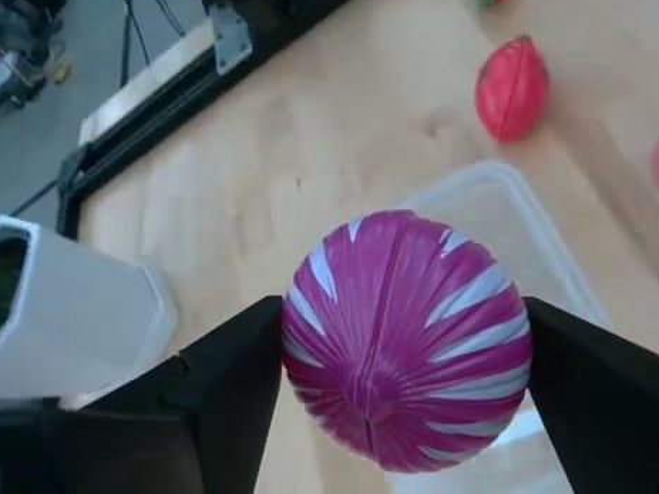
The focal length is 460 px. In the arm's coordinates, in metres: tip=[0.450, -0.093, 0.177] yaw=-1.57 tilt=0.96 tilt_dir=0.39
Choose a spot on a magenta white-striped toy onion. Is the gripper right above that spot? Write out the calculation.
Magenta white-striped toy onion: pixel (403, 336)
Going straight down, the gripper lands at: (408, 322)
Error right in the picture ≈ 0.010 m
Error up in the picture ≈ -0.012 m
Picture right, in the arm's axes = (cos(yaw), sin(yaw)) = (cos(-1.57), sin(-1.57)) = (0.001, -1.000)
Picture up, in the arm's axes = (-sin(yaw), cos(yaw)) = (1.000, 0.001)
Move = error right * picture right + error up * picture up = 0.010 * (0.001, -1.000) + (-0.012) * (1.000, 0.001) = (-0.012, -0.010) m
Target = tip + move = (0.450, -0.093) + (-0.012, -0.010) = (0.438, -0.103) m
Distance to move = sqrt((-0.012)^2 + (-0.010)^2) = 0.016 m
Lined up (within 0.02 m)? 0.016 < 0.02, so yes
